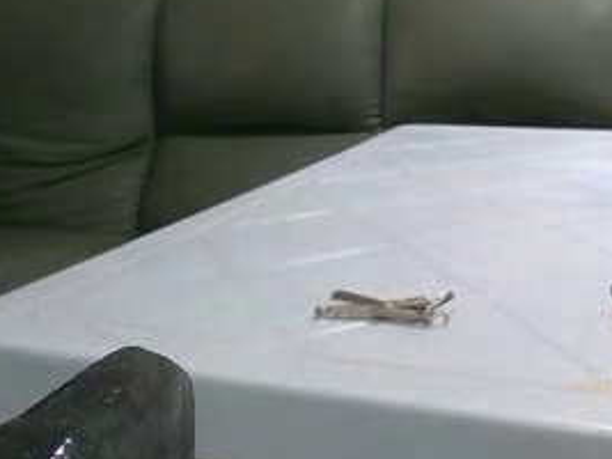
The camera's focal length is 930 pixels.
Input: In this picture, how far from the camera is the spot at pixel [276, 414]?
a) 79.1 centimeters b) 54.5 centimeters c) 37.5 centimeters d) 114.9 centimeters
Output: c
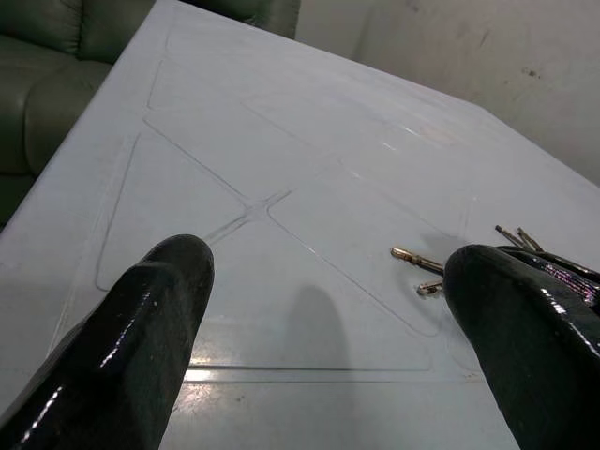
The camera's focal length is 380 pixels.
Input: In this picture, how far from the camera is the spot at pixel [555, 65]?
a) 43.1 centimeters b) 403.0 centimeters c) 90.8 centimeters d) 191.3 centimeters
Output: c
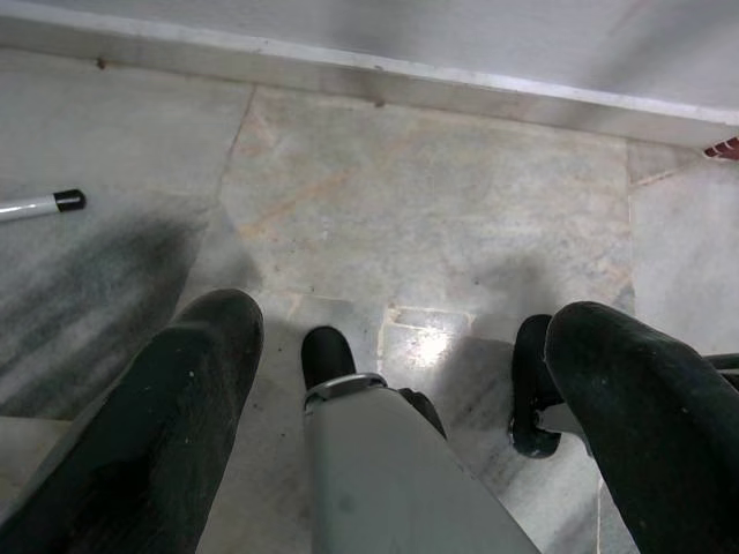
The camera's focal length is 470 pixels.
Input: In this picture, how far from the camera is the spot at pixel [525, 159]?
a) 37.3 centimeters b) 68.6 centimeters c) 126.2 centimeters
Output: b
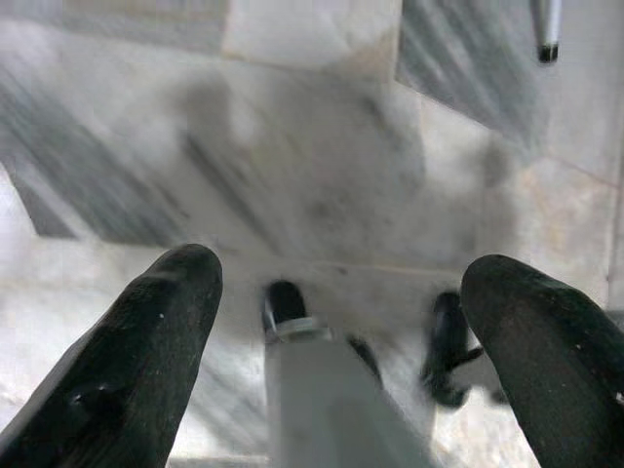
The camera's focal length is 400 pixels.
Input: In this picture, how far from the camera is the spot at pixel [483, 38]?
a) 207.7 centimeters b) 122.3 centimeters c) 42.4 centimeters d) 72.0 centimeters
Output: d
